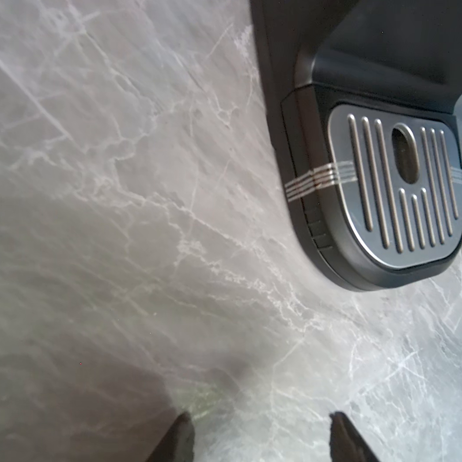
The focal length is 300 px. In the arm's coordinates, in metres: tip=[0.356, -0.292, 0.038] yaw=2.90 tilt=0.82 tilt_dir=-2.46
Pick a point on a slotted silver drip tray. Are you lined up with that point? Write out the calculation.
Slotted silver drip tray: pixel (395, 192)
Spot straight below the gripper: (234, 409)
Gap right in the image: about 0.067 m
Gap up in the image: about 0.086 m
Image right, in the arm's axes = (cos(yaw), sin(yaw)) = (cos(2.90), sin(2.90)) = (-0.971, 0.239)
Image up, in the arm's axes = (-sin(yaw), cos(yaw)) = (-0.239, -0.971)
Move = gap right * image right + gap up * image up = 0.067 * (-0.971, 0.239) + 0.086 * (-0.239, -0.971) = (-0.086, -0.067) m
Goal = tip + move = (0.356, -0.292) + (-0.086, -0.067) = (0.270, -0.359) m
Length of the move = sqrt((-0.086)^2 + (-0.067)^2) = 0.109 m
Lined up (within 0.02 m)? 0.109 >= 0.02, so no
